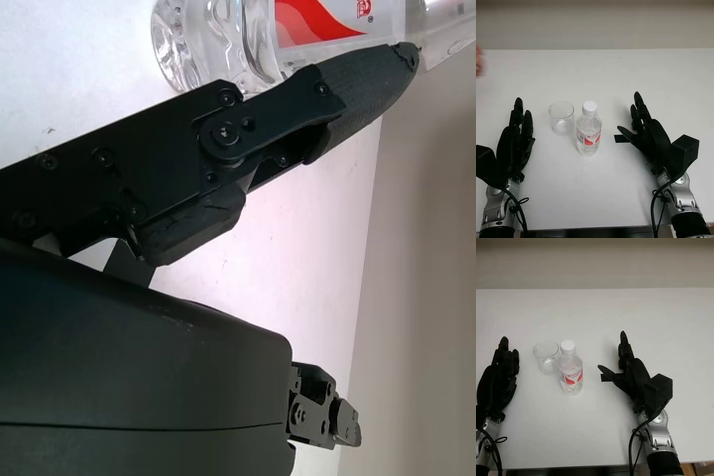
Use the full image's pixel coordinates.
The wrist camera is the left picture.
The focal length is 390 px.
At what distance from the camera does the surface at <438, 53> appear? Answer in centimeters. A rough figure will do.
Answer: 15 cm
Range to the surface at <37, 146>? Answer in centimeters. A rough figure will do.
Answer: 15 cm
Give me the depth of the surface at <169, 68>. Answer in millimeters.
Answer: 209 mm
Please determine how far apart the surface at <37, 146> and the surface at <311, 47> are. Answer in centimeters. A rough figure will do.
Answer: 11 cm
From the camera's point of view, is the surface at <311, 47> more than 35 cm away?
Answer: no
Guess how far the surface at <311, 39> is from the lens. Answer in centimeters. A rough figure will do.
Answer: 15 cm
